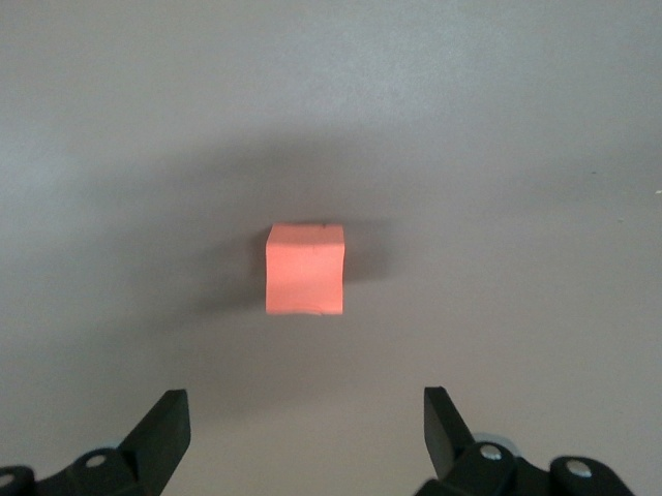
**Question:** Depth of the orange block at (304, 252) from the viewer?
**Answer:** 32.3 centimetres.

**Question:** How wide does the orange block at (304, 252) measure?
**Answer:** 6.2 centimetres.

